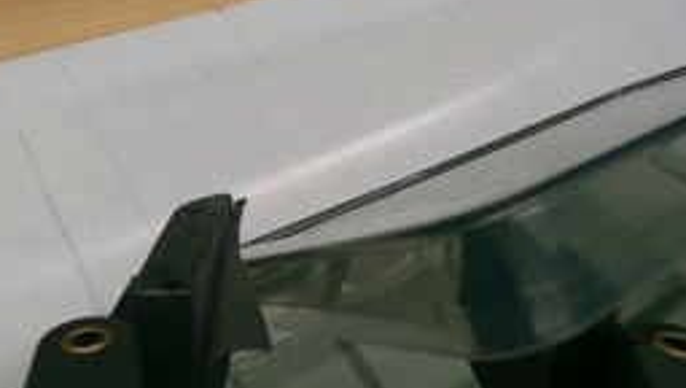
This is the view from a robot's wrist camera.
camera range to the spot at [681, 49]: 14.6 inches
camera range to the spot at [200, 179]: 9.5 inches
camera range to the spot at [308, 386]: 7.6 inches
